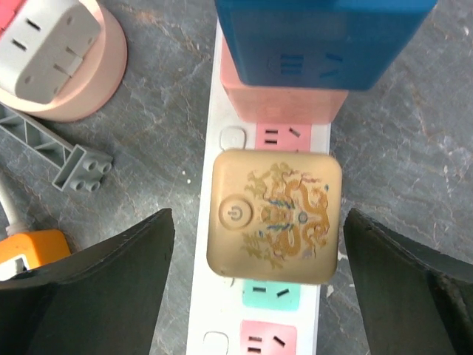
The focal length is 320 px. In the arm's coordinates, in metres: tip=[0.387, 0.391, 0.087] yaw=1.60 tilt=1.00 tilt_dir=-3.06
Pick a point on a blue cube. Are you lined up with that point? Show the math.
Blue cube: at (306, 44)
Where the gripper would land if lowered vertically: (258, 214)
Offset right in the image ~ 0.020 m
Offset up in the image ~ 0.051 m
Image right, in the arm's axes = (cos(yaw), sin(yaw)) = (cos(1.60), sin(1.60)) = (-0.029, 1.000)
Image up, in the arm's axes = (-sin(yaw), cos(yaw)) = (-1.000, -0.029)
Move = offset right * image right + offset up * image up = 0.020 * (-0.029, 1.000) + 0.051 * (-1.000, -0.029) = (-0.052, 0.019) m
Goal = tip + move = (0.387, 0.391) + (-0.052, 0.019) = (0.335, 0.410) m
Length of the move = sqrt((-0.052)**2 + 0.019**2) = 0.055 m
Lined up (within 0.02 m)? 0.055 >= 0.02, so no
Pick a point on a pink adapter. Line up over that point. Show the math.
Pink adapter: at (264, 105)
Where the gripper would land if lowered vertically: (258, 214)
Offset right in the image ~ 0.003 m
Offset up in the image ~ 0.055 m
Image right, in the arm's axes = (cos(yaw), sin(yaw)) = (cos(1.60), sin(1.60)) = (-0.029, 1.000)
Image up, in the arm's axes = (-sin(yaw), cos(yaw)) = (-1.000, -0.029)
Move = offset right * image right + offset up * image up = 0.003 * (-0.029, 1.000) + 0.055 * (-1.000, -0.029) = (-0.055, 0.001) m
Goal = tip + move = (0.387, 0.391) + (-0.055, 0.001) = (0.332, 0.392) m
Length of the move = sqrt((-0.055)**2 + 0.001**2) = 0.055 m
Lined up to begin with (within 0.02 m)? 0.055 >= 0.02, so no
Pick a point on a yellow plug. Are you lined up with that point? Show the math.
Yellow plug: at (32, 249)
Where the gripper would land if lowered vertically: (258, 214)
Offset right in the image ~ -0.155 m
Offset up in the image ~ -0.023 m
Image right, in the arm's axes = (cos(yaw), sin(yaw)) = (cos(1.60), sin(1.60)) = (-0.029, 1.000)
Image up, in the arm's axes = (-sin(yaw), cos(yaw)) = (-1.000, -0.029)
Move = offset right * image right + offset up * image up = -0.155 * (-0.029, 1.000) + (-0.023) * (-1.000, -0.029) = (0.027, -0.154) m
Goal = tip + move = (0.387, 0.391) + (0.027, -0.154) = (0.414, 0.237) m
Length of the move = sqrt(0.027**2 + (-0.154)**2) = 0.156 m
Lined up (within 0.02 m)? 0.156 >= 0.02, so no
